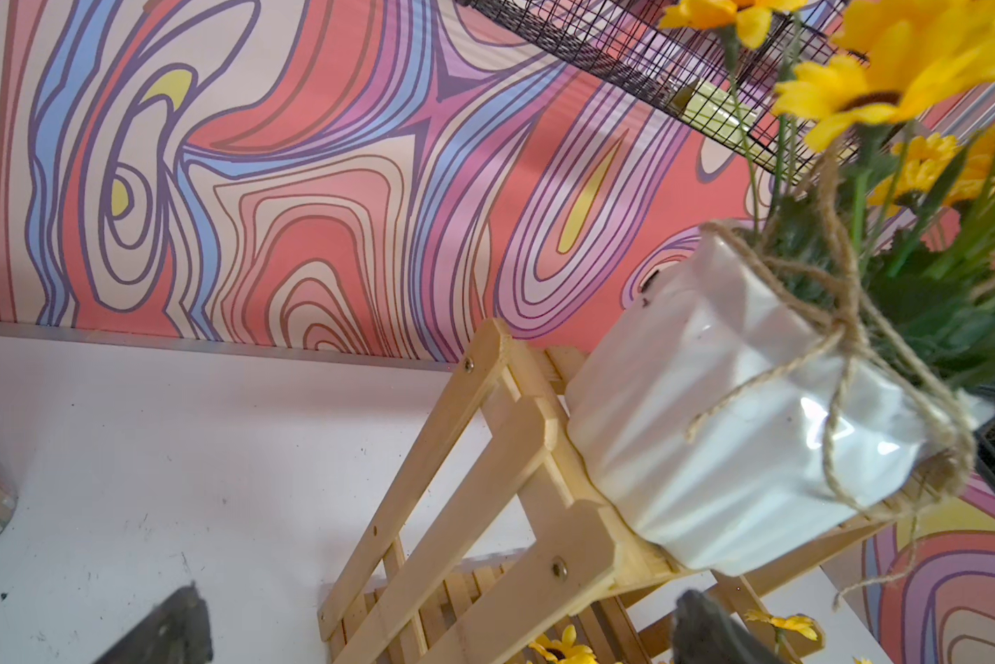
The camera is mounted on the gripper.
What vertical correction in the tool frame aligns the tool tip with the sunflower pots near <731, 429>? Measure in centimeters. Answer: 1.2 centimetres up.
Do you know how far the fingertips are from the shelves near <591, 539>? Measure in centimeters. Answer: Around 6.2 centimetres.
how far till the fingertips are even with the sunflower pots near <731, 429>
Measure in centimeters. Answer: Around 4.3 centimetres.
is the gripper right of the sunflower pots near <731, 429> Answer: No.
